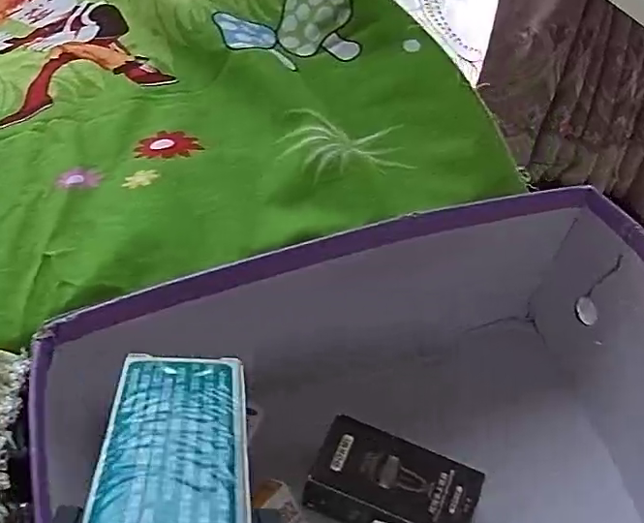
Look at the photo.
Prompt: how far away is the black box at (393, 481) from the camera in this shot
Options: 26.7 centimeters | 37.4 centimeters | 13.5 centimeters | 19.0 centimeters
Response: 26.7 centimeters

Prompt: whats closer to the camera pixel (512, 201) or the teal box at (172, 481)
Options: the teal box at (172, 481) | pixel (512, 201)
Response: the teal box at (172, 481)

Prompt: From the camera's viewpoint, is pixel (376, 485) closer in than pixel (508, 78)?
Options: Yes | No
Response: Yes

